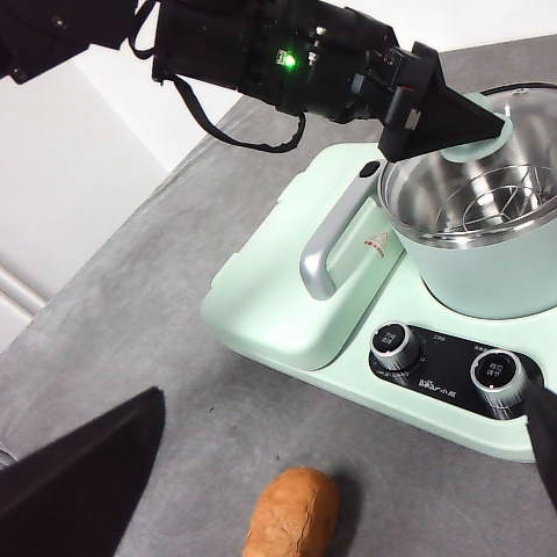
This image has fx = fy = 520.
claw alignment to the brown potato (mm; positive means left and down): [37, 220]
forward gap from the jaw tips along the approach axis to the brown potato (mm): 176
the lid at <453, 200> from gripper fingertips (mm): 312
